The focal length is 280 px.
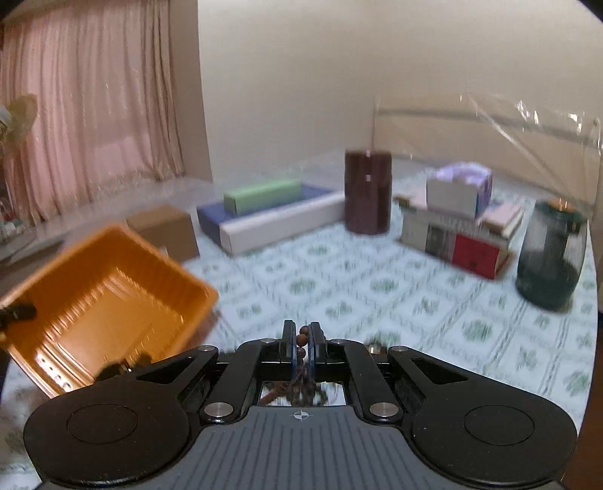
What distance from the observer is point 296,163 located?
1.576 m

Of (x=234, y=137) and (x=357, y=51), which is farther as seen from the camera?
(x=357, y=51)

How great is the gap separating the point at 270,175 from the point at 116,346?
1.155 metres

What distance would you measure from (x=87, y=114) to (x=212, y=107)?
103.1cm

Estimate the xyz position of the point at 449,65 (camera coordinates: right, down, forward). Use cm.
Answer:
(90.7, -118.3, 122.8)

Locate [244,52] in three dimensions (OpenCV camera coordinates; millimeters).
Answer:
(-292, -1095, 1168)

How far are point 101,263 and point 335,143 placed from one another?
1.642 meters

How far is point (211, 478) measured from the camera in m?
0.036

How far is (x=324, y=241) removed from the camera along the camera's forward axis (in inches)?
23.81

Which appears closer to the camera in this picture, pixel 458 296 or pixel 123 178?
pixel 458 296

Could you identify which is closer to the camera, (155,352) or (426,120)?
(155,352)

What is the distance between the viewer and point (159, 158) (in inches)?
67.65

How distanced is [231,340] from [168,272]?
139mm

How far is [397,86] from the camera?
1.589 m

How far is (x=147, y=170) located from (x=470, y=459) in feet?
7.024

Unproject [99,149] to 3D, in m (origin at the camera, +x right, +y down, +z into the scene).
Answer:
(-1.372, -0.760, 1.455)

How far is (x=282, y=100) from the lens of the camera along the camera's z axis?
1395 mm

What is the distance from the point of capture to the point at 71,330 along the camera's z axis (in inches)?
10.46

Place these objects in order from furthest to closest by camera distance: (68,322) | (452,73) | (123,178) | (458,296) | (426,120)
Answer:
(123,178) → (426,120) → (452,73) → (458,296) → (68,322)

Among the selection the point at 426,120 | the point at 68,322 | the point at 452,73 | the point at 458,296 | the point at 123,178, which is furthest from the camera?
the point at 123,178

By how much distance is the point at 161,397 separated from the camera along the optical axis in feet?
0.186

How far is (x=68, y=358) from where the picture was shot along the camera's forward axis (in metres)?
0.238

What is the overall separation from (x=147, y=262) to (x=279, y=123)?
4.309 ft
